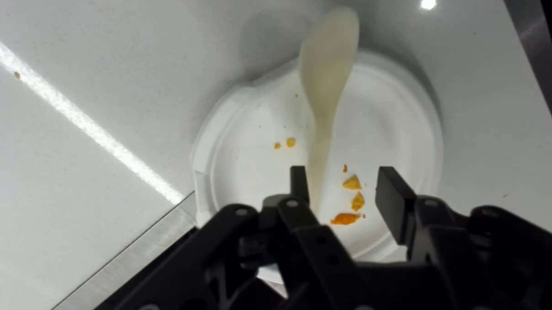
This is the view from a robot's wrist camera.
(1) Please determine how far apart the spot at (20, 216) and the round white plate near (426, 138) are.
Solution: That's roughly 9.3 inches.
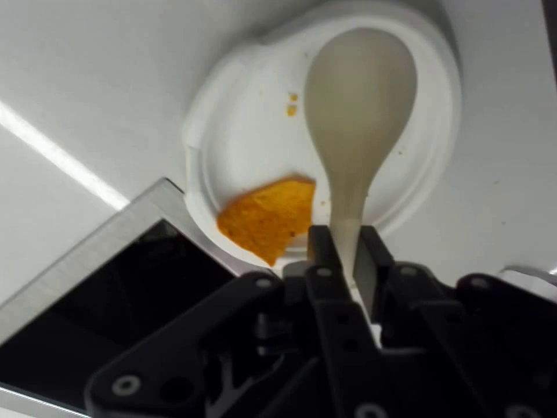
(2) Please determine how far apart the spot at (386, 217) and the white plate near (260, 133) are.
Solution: That's roughly 3.8 inches.
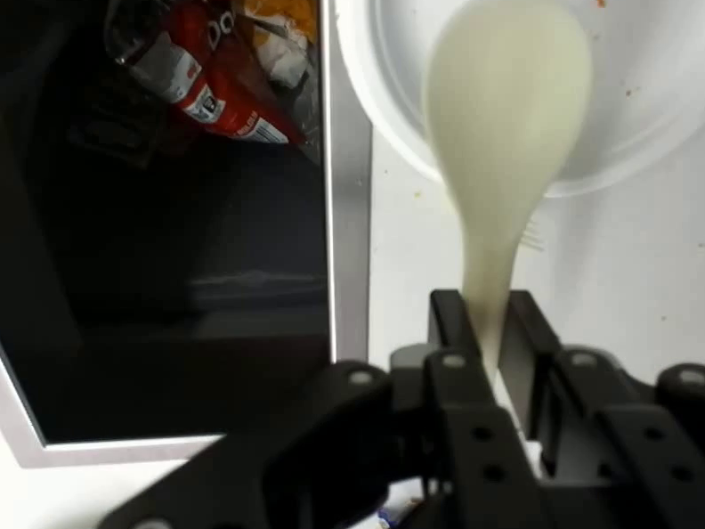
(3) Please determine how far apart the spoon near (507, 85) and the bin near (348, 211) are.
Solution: That's roughly 4.6 inches.
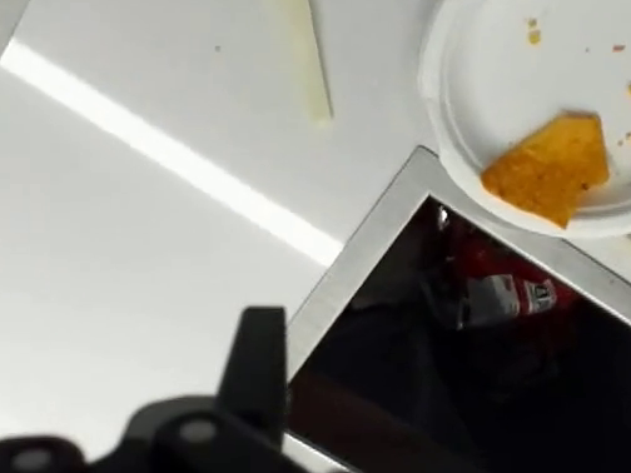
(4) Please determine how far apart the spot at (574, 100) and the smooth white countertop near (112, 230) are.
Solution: That's roughly 9.0 inches.
